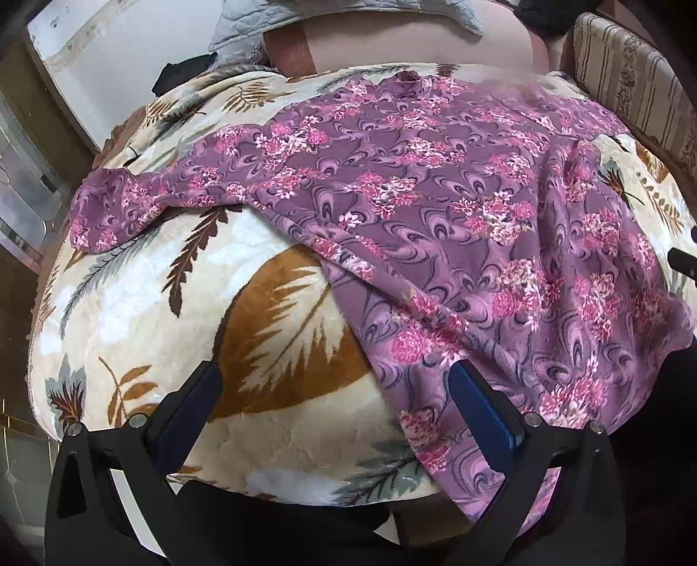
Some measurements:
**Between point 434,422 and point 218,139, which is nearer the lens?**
point 434,422

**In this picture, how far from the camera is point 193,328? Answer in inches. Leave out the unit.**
7.1

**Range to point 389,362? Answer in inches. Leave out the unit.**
5.5

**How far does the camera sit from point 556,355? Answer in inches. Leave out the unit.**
4.9

